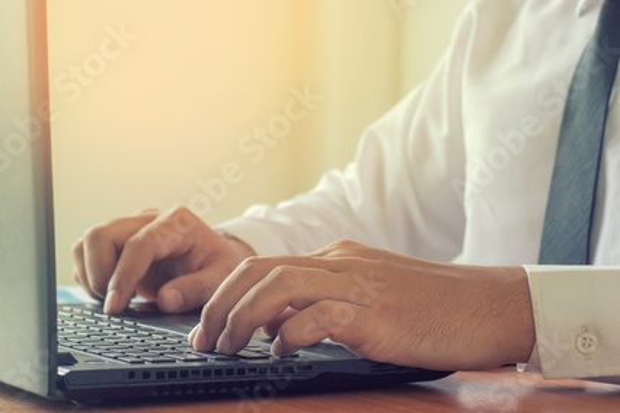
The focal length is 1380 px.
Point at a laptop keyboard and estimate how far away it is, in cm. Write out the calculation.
Location: (138, 341)
Endpoints: (57, 326), (296, 355)
Apparent size = √((296 - 57)² + (355 - 326)²) = 241 px
True size ≈ 13.0 cm
Depth = focal length · true size / apparent size = 1380 · 13.0 / 241 = 74.4 cm
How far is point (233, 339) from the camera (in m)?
0.694
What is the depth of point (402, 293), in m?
0.739
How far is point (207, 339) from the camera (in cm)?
70.5
